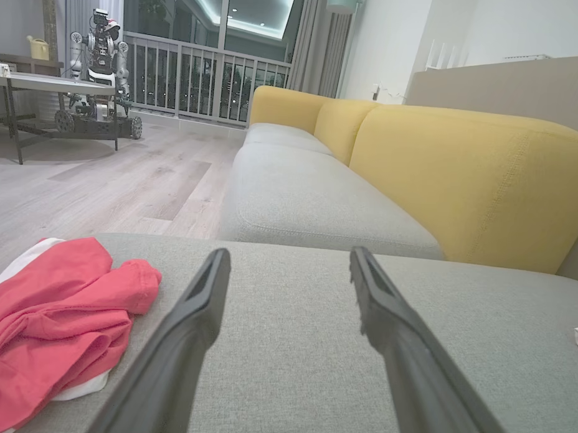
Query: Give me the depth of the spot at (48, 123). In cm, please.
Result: Roughly 225.2 cm from the viewpoint.
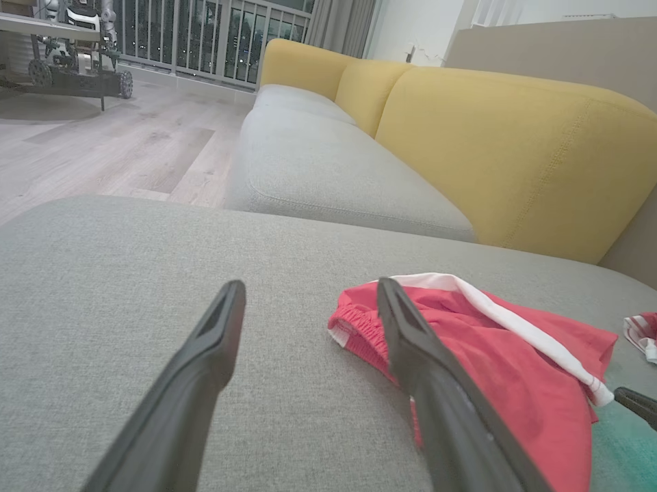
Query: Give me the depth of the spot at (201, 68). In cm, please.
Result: Roughly 300.8 cm from the viewpoint.
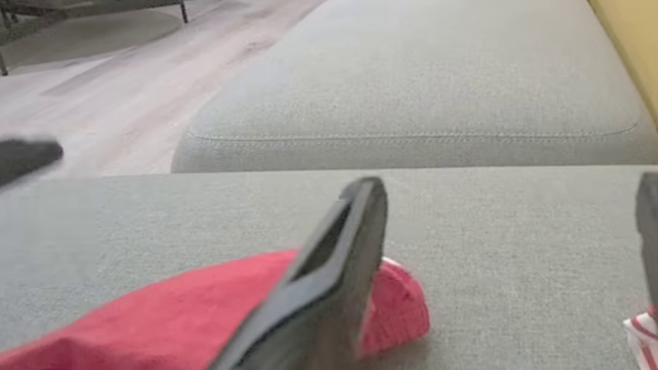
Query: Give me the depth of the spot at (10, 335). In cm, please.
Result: Roughly 39.2 cm from the viewpoint.
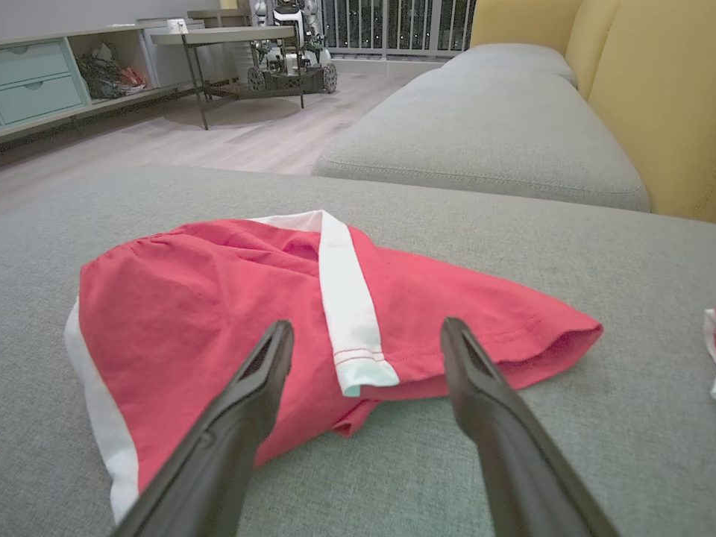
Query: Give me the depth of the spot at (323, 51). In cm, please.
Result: Roughly 257.8 cm from the viewpoint.
